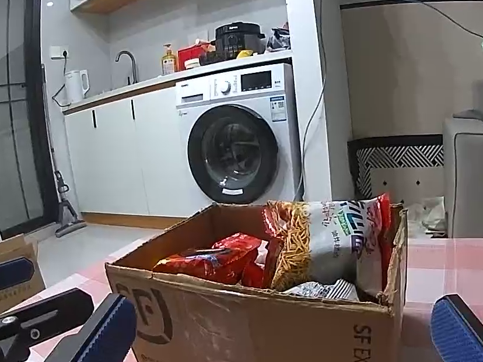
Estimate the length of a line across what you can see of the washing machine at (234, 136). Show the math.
True size ≈ 79.9 cm
Endpoints: (182, 142), (298, 130)
Apparent size = √((298 - 182)² + (142 - 130)²) = 117 px
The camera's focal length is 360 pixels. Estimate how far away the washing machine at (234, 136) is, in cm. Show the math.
Distance = focal length · true size / apparent size = 360 · 79.9 / 117 = 245.8 cm
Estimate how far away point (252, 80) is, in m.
2.26
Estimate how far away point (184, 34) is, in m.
2.91
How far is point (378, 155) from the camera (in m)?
2.82
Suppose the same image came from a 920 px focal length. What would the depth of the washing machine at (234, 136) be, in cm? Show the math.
Distance = focal length · true size / apparent size = 920 · 79.9 / 117 = 628.3 cm
